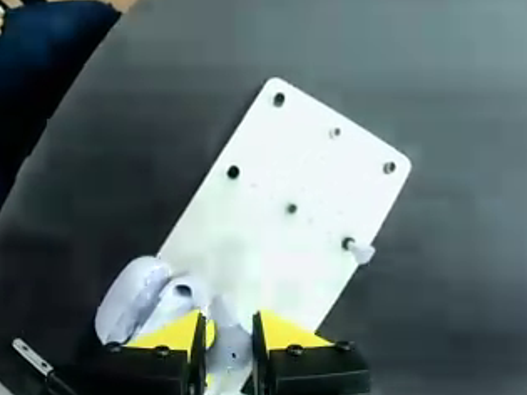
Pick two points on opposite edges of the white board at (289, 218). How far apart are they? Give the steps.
True span ≈ 15.3 cm
Endpoints: (212, 169), (355, 260)
Apparent span = √((355 - 212)² + (260 - 169)²) = 169 px
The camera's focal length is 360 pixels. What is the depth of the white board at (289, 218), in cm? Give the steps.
Distance = focal length · true span / apparent span = 360 · 15.3 / 169 = 32.6 cm
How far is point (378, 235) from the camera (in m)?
0.310
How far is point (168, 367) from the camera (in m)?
0.089
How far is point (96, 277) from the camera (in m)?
0.323
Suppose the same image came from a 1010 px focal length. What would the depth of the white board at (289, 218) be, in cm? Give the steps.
Distance = focal length · true span / apparent span = 1010 · 15.3 / 169 = 91.4 cm
